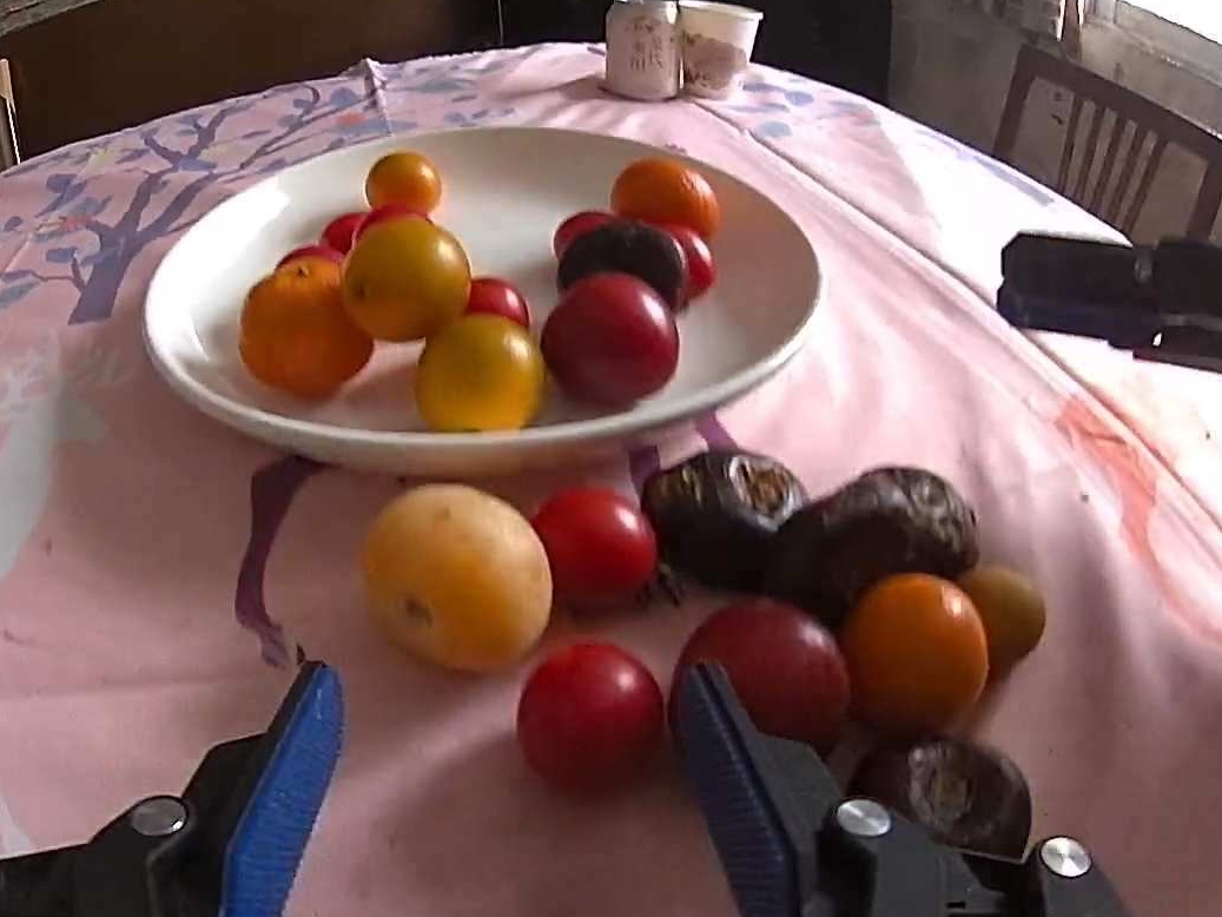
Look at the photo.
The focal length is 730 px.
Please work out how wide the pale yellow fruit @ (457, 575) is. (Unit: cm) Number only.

4.0

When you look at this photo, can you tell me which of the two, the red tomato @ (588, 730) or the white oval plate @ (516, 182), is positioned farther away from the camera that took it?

white oval plate

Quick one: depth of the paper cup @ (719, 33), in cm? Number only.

50.2

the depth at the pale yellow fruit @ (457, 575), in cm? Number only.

14.6

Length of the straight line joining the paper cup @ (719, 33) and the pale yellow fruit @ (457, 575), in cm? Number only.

57.3

